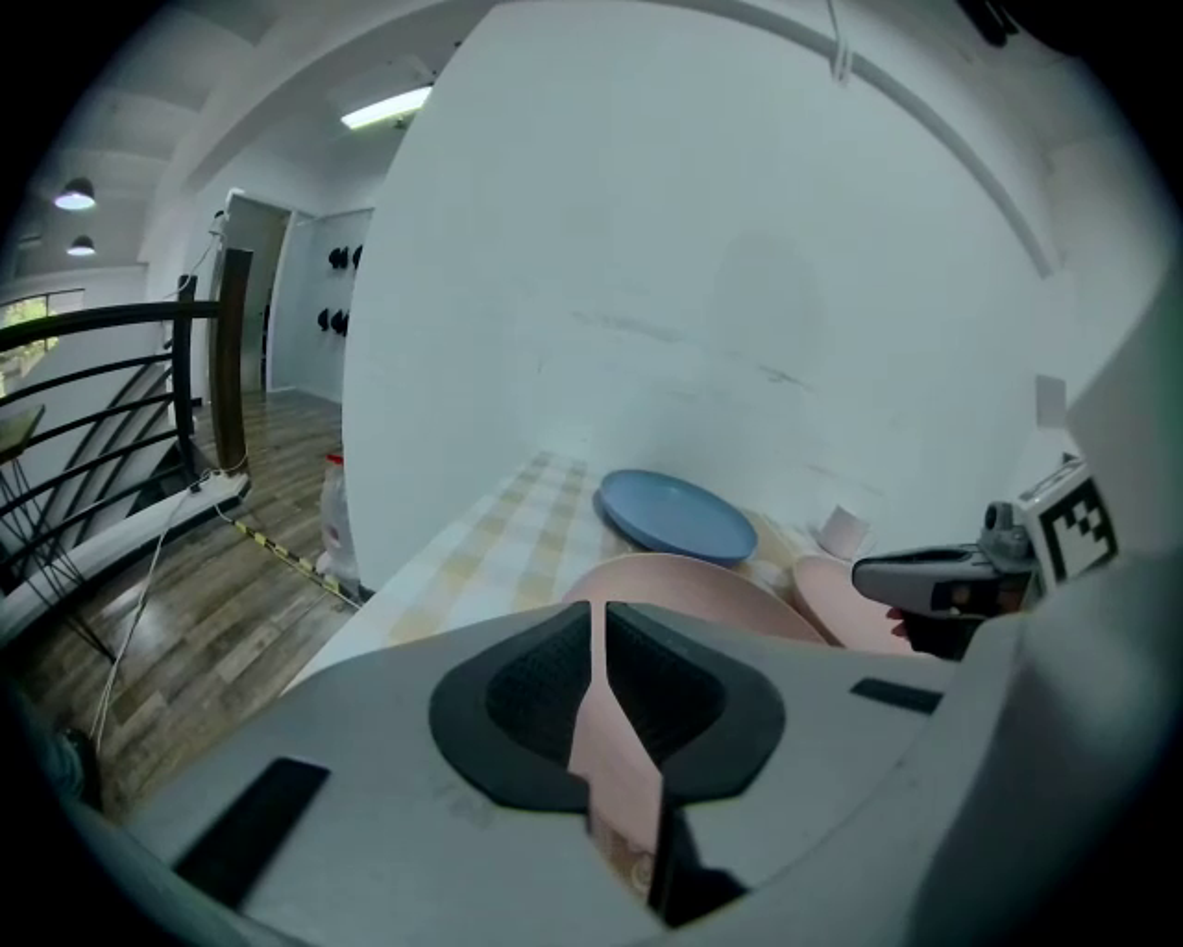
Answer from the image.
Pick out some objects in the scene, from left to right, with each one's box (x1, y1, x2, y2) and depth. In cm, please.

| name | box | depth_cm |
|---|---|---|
| pink plate | [564, 553, 824, 644] | 24.6 |
| blue plate | [599, 470, 758, 566] | 42.6 |

